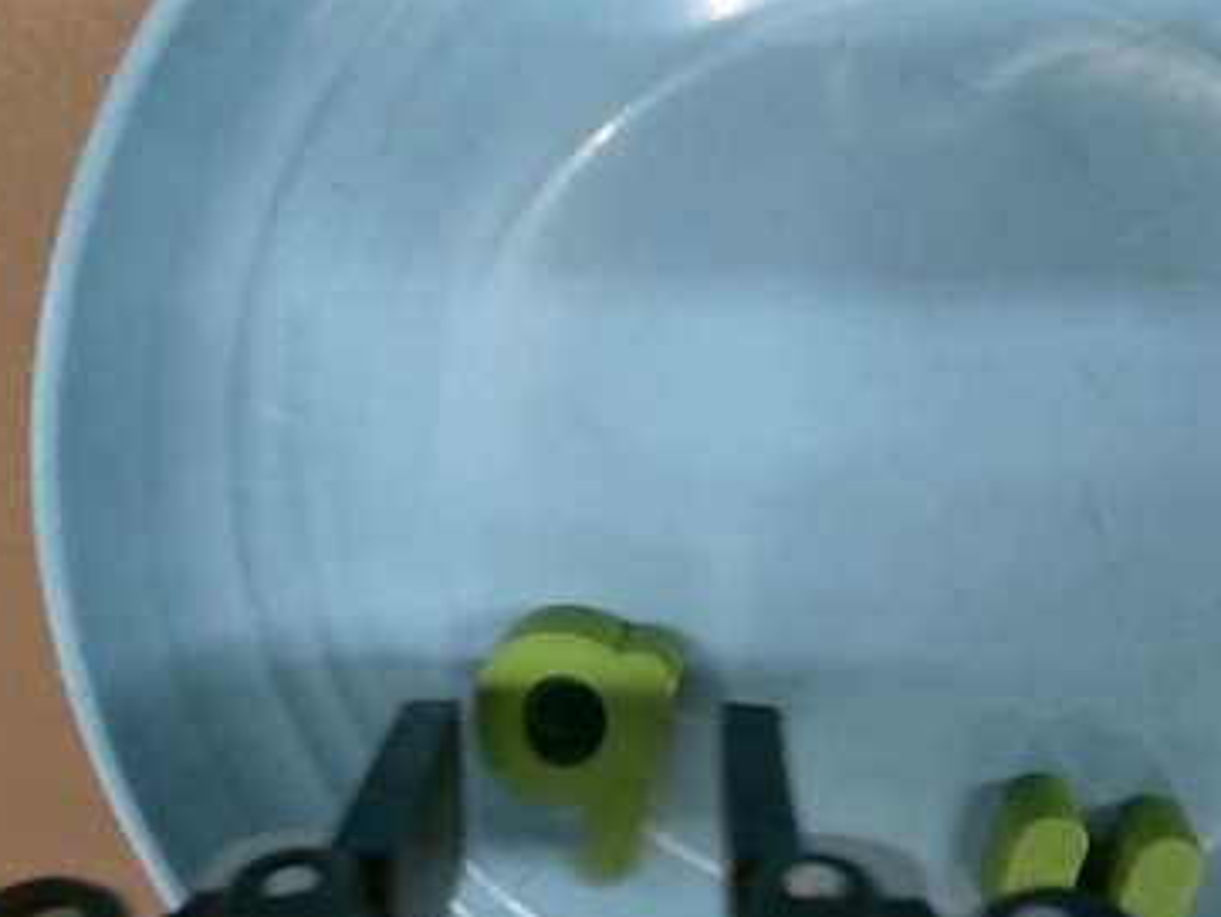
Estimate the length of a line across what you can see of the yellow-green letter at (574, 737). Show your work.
Actual size ≈ 2.3 cm
Edge pixels: (478, 713), (662, 759)
Size in the image = √((662 − 478)² + (759 − 713)²) = 190 px
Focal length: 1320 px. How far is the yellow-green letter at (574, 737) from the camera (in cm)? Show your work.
Distance from the camera = focal length × actual size ÷ size in the image = 1320 × 2.3 ÷ 190 = 16.0 cm
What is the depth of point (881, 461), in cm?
15.6
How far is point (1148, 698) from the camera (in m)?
0.160
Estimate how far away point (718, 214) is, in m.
0.150
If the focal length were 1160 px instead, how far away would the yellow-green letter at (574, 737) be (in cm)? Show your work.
Distance from the camera = focal length × actual size ÷ size in the image = 1160 × 2.3 ÷ 190 = 14.0 cm
